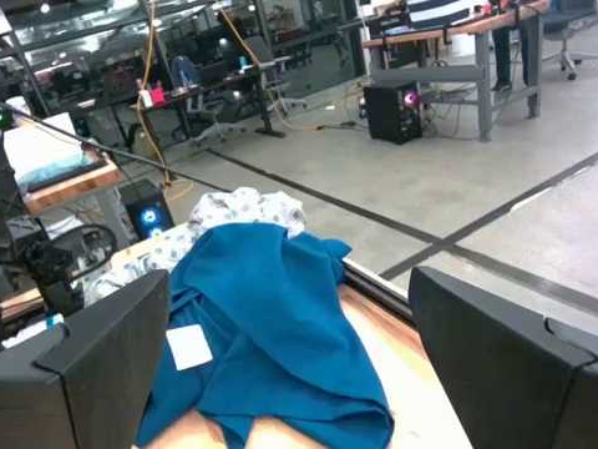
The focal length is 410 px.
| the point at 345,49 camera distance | 5286 mm |
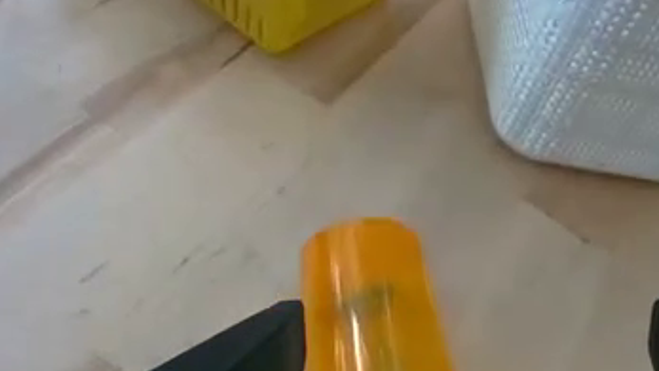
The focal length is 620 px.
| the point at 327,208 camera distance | 228 mm |
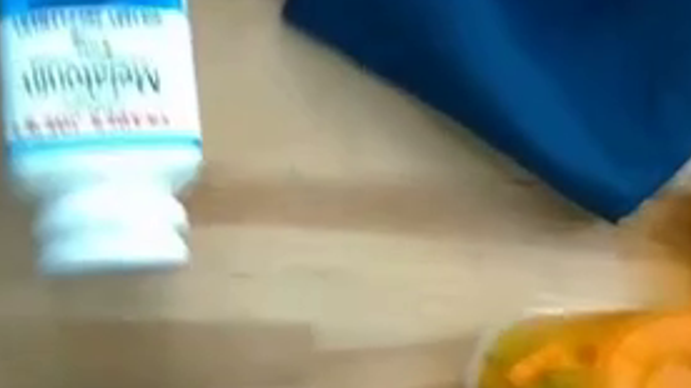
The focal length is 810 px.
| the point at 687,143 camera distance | 261 mm |
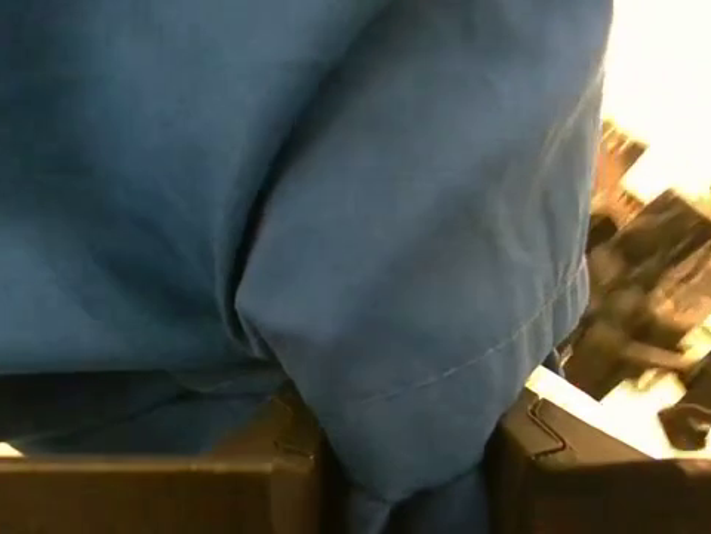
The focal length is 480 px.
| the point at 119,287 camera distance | 83 mm |
